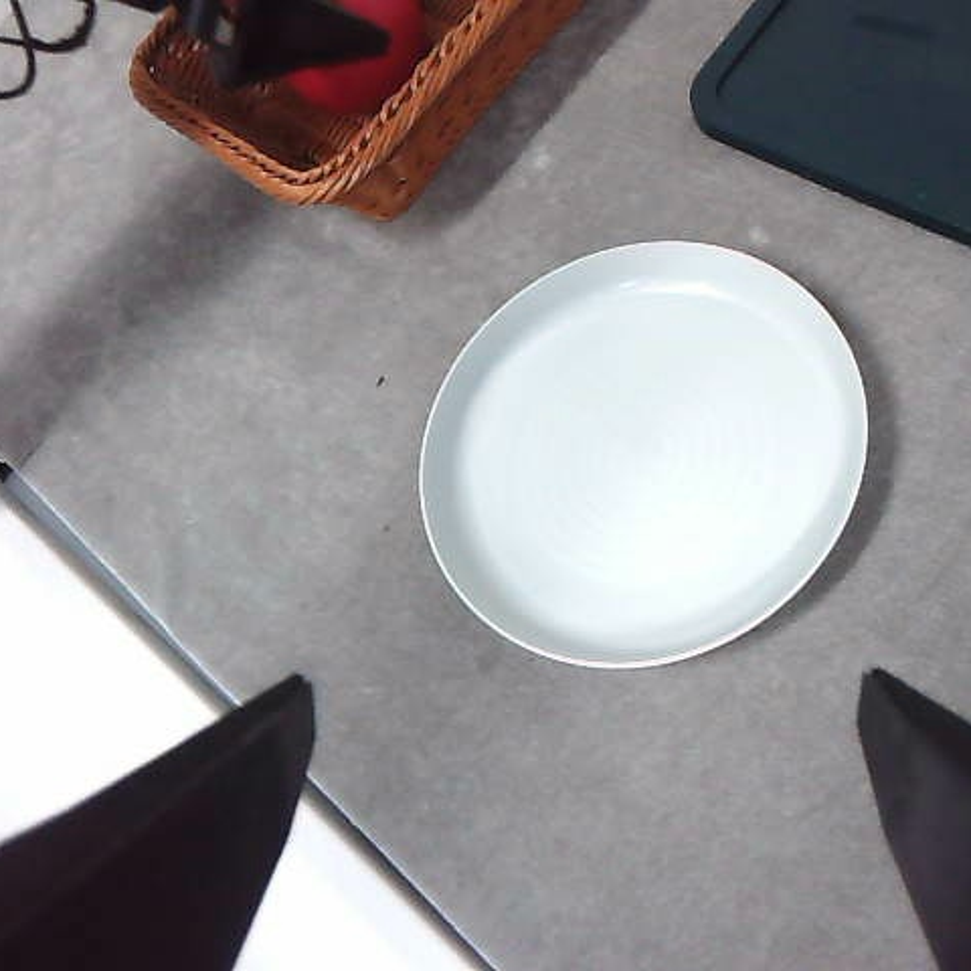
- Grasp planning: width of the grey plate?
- I'd put it at 18.6 cm.
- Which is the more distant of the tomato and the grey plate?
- The tomato is deeper.
